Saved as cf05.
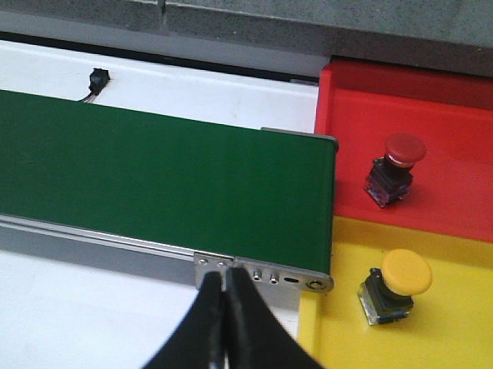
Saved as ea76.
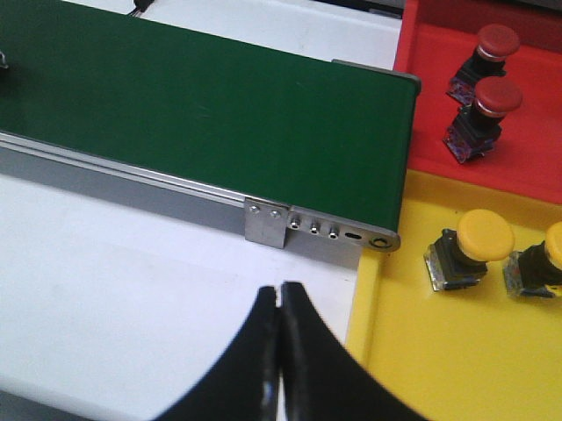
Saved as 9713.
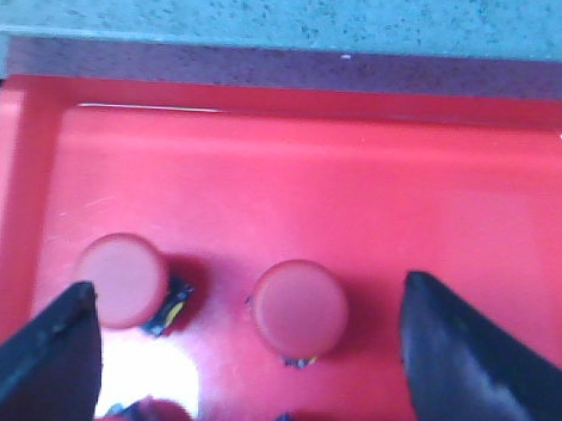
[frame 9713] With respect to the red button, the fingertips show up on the right side of the frame.
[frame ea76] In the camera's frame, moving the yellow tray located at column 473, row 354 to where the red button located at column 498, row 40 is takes 5.1 centimeters to the right, 25.5 centimeters up and 6.3 centimeters forward.
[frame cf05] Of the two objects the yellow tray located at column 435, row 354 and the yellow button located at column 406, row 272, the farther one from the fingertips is the yellow tray.
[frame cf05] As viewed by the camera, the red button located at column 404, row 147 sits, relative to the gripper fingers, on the right.
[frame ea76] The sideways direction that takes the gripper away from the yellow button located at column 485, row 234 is left.
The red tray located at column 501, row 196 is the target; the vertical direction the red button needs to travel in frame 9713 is up.
